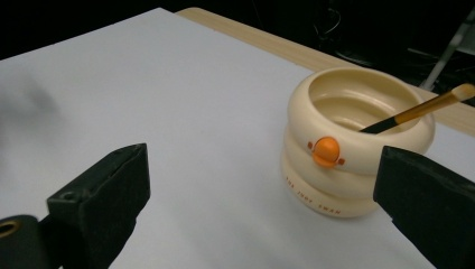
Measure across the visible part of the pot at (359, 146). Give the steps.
Real size ≈ 12.6 cm
Opposite edges: (295, 194), (396, 78)
Apparent size = √((396 - 295)² + (194 - 78)²) = 154 px
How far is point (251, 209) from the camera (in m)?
0.227
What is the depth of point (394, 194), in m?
0.080
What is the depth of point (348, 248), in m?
0.199
